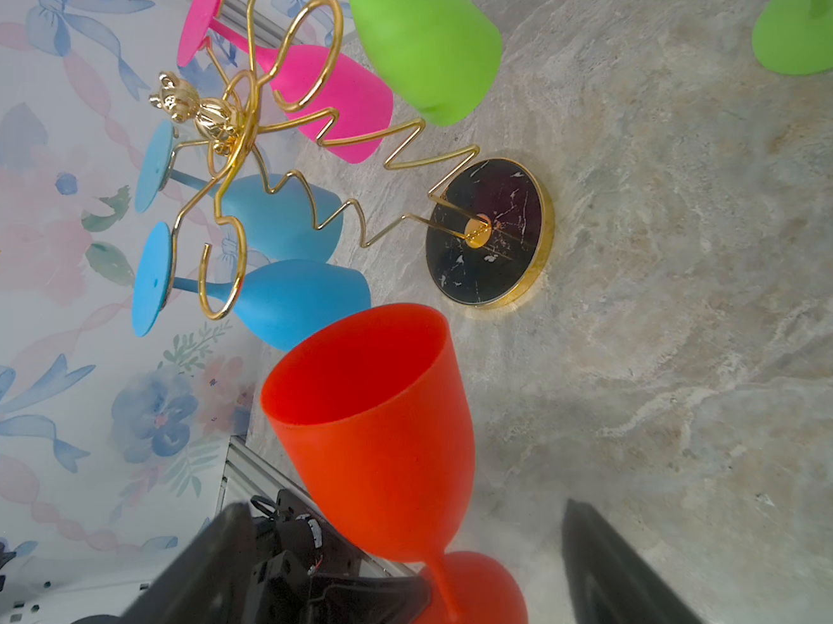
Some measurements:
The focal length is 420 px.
### Is the gripper going to be short of the lime-green plastic goblet near (829, 16) even after moving 100 mm in the direction it points?
Yes.

### How far do I need to slide sideways to line up with the lime-green plastic goblet near (829, 16) in millimeters?
right 301

